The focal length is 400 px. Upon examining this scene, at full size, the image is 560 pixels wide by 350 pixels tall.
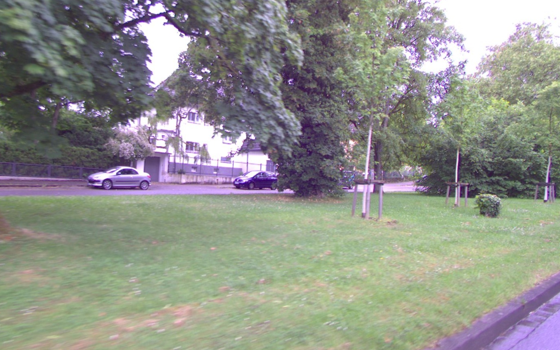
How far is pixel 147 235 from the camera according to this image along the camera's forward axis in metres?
7.43

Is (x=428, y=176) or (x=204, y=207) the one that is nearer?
(x=204, y=207)

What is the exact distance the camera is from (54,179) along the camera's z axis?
24.6 metres

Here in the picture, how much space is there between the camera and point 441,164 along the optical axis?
30.7 m

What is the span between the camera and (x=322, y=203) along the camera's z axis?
1655 centimetres

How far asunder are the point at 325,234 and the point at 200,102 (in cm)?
1156

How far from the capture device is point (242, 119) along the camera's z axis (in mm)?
7052

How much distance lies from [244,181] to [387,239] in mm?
23857

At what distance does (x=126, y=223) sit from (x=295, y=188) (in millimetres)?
10771

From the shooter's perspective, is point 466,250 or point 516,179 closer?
point 466,250

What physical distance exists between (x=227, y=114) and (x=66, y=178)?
22630 millimetres

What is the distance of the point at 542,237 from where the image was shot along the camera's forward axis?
31.3 ft

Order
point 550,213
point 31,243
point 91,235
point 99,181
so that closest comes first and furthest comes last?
point 31,243, point 91,235, point 550,213, point 99,181

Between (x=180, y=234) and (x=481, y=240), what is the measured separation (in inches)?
243

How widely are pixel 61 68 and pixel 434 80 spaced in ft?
95.6

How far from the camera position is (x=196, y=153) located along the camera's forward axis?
3681cm

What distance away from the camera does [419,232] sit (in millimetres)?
9402

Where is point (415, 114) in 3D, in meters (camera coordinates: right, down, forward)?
(9.17, -4.02, 28.98)

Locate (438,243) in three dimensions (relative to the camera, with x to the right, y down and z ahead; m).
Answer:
(2.97, 1.26, 8.01)

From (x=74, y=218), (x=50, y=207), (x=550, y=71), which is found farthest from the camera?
(x=550, y=71)

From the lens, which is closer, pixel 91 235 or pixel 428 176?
pixel 91 235

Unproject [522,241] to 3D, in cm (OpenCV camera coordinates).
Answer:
(498, 133, 894)

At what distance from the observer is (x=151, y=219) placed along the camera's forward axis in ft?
30.9
